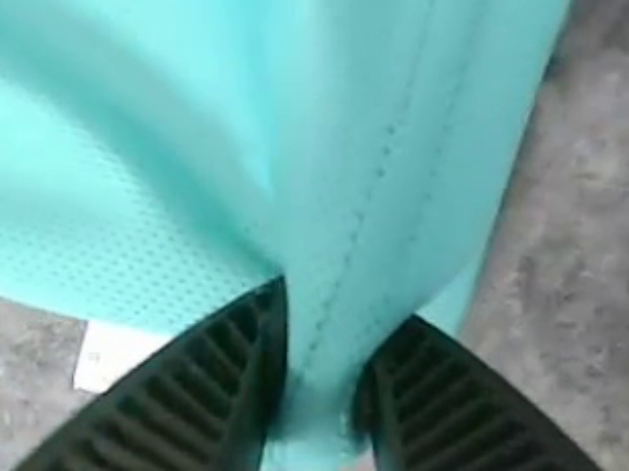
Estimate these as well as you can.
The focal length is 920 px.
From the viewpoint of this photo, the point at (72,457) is 9.7 centimetres away.
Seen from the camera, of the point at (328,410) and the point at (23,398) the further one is the point at (23,398).
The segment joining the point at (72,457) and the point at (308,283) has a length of 4.3 centimetres.
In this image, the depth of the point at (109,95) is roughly 15.4 centimetres.
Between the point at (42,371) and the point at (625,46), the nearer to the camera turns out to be the point at (625,46).
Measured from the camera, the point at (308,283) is 13.0 centimetres away.
